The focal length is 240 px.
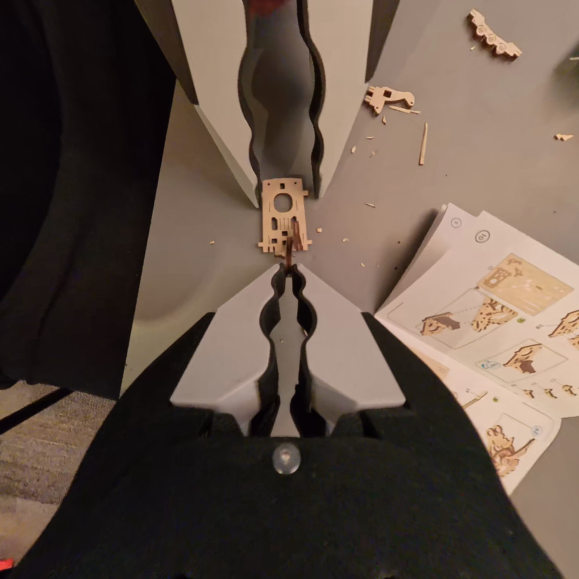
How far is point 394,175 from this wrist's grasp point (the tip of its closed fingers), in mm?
97

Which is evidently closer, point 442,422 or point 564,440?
point 442,422

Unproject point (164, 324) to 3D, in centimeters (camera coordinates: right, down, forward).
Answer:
(-9.0, 2.5, 17.6)

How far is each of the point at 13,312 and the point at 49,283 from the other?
0.119ft

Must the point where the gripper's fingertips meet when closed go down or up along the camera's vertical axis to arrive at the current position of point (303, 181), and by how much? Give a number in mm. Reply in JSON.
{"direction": "up", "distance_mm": 59}

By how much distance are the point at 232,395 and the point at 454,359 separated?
177 millimetres

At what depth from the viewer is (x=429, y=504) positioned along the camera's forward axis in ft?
0.143

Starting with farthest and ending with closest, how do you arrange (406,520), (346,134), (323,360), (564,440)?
(564,440), (346,134), (323,360), (406,520)

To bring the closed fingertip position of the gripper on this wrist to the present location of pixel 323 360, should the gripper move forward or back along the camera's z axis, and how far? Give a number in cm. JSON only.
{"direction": "back", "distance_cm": 7.7}

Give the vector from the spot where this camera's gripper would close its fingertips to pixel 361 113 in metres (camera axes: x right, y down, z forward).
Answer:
(0.048, -0.103, 0.011)

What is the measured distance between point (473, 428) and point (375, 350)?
30 millimetres

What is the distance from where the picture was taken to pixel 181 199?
0.167 metres

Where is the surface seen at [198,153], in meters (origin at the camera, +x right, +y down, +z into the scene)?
(-0.062, -0.092, 0.165)

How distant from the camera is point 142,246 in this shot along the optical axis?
0.573 feet

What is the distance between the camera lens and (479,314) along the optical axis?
148mm

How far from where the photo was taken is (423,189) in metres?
0.168

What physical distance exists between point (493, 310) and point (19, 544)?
5.687 feet

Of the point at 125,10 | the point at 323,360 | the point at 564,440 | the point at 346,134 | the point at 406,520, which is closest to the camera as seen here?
the point at 406,520

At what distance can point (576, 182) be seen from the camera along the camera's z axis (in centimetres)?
16.8

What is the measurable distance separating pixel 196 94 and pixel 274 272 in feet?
0.276

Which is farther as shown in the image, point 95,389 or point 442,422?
point 95,389

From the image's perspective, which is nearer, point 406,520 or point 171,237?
point 406,520

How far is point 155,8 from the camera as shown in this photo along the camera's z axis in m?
0.085

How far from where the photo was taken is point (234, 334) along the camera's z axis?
8.4 cm

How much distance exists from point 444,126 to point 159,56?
0.194 metres

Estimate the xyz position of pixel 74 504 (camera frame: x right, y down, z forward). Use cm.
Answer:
(-4.1, 4.1, 4.6)

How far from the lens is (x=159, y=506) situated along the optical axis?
0.043 meters
